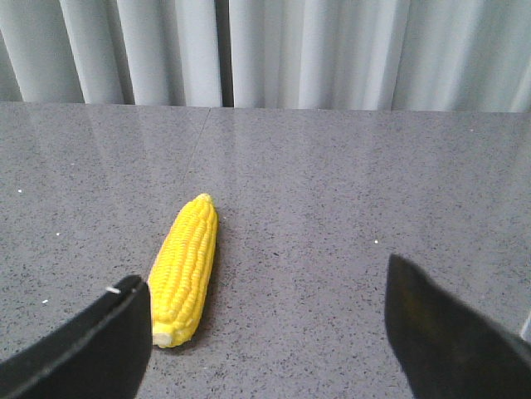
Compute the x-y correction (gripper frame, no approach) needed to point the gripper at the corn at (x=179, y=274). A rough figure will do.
7cm to the left, 11cm down

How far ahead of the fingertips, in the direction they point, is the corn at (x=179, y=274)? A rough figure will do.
roughly 18cm

